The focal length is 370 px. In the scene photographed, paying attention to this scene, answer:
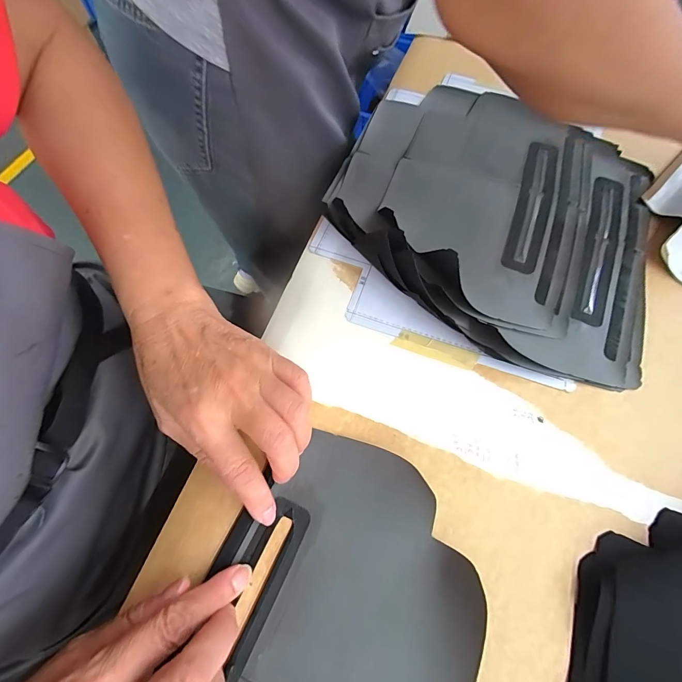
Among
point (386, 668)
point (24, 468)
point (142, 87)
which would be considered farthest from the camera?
point (142, 87)

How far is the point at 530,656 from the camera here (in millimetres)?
218

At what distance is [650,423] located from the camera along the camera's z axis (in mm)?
280

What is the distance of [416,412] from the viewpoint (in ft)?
0.92

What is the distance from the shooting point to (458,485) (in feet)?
0.85

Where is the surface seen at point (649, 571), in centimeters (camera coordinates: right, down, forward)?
(18.9, 14.1, 22.6)

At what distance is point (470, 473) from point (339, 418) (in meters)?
0.10

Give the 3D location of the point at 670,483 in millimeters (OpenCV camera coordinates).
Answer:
(233, 101, 262)

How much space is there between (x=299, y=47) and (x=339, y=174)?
0.11 m

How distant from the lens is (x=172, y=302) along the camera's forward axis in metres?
0.25

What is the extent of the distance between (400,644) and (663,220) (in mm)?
427

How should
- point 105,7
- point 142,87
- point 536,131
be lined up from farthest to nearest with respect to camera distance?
1. point 536,131
2. point 142,87
3. point 105,7

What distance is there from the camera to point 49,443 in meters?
0.23

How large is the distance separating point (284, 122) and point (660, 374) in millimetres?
395

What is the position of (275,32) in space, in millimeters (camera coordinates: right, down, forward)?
(-52, -248, 297)

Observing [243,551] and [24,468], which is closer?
[24,468]

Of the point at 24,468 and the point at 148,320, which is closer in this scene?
the point at 24,468

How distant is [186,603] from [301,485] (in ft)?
0.30

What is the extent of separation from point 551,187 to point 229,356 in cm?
34.1

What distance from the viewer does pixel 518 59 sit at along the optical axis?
23.3 centimetres

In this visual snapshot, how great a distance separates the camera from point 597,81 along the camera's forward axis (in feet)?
0.78

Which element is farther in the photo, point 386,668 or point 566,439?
point 566,439

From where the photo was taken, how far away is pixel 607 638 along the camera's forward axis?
0.708ft
